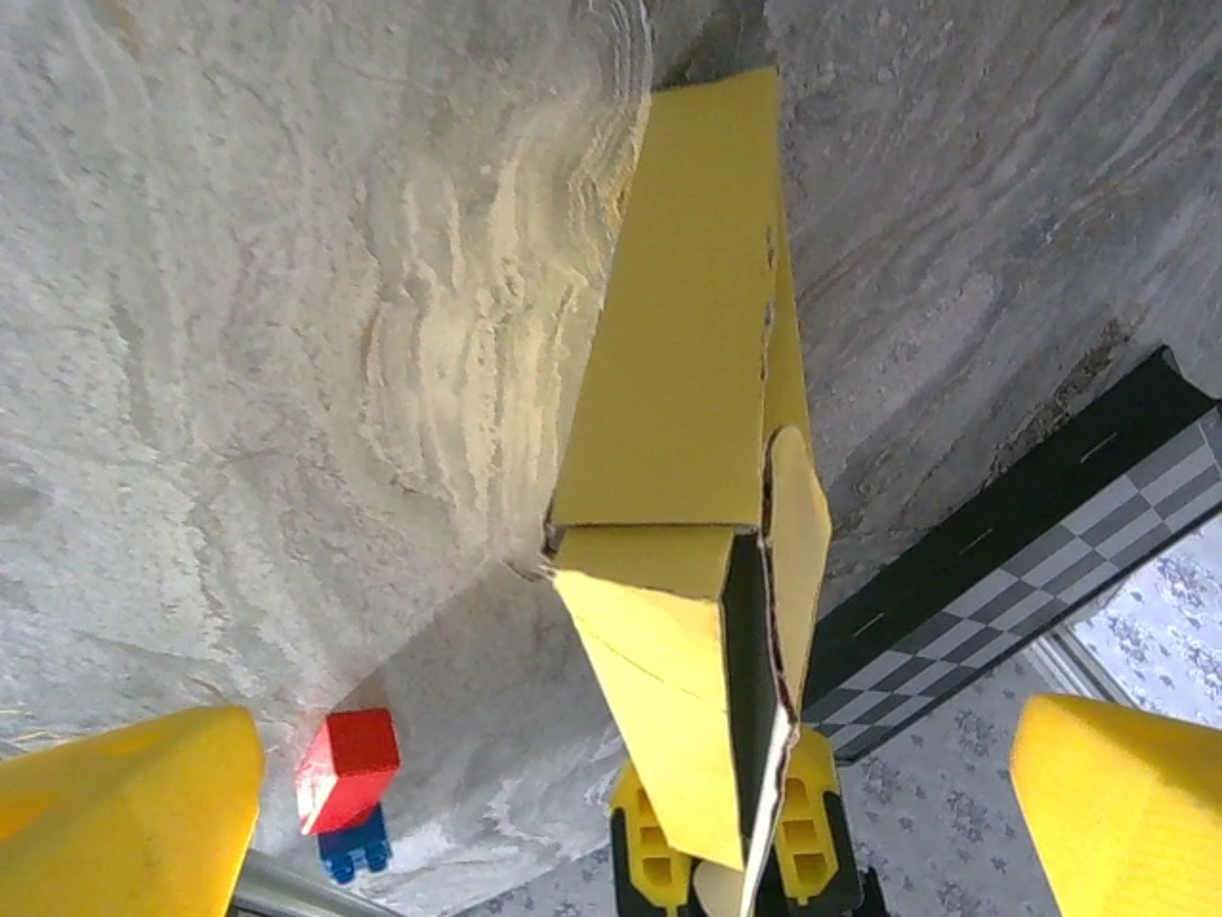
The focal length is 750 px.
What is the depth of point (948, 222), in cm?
26.1
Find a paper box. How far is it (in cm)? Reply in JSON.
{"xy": [690, 526], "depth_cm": 10.5}
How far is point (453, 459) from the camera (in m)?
0.253
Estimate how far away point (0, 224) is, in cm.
15.5
